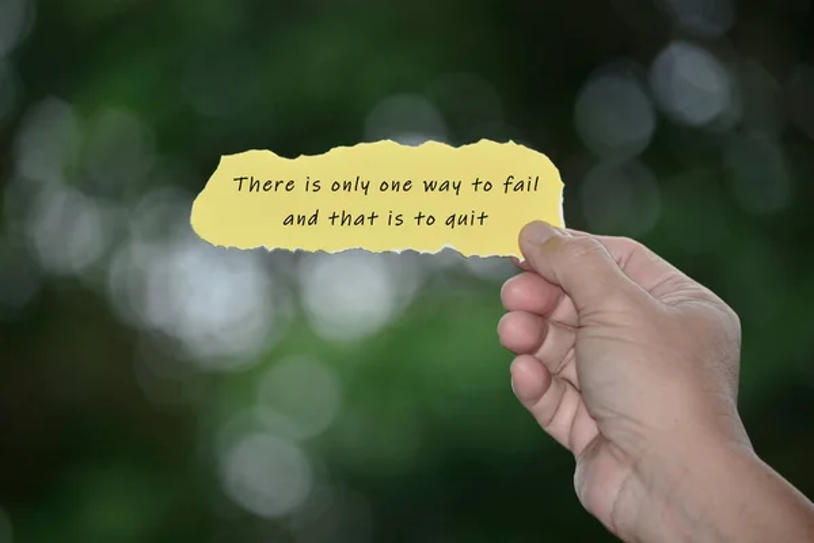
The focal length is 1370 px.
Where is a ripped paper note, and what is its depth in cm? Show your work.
Pixel: (381, 200)
Edge pixels: (194, 205), (560, 192)
Span in pixels = √((560 - 194)² + (205 - 192)²) = 366 px
Actual span ≈ 17.0 cm
Depth = focal length × actual span / span in pixels = 1370 × 17.0 / 366 = 63.6 cm
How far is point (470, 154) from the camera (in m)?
0.64
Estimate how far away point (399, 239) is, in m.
0.63
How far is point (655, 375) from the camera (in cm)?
58.3
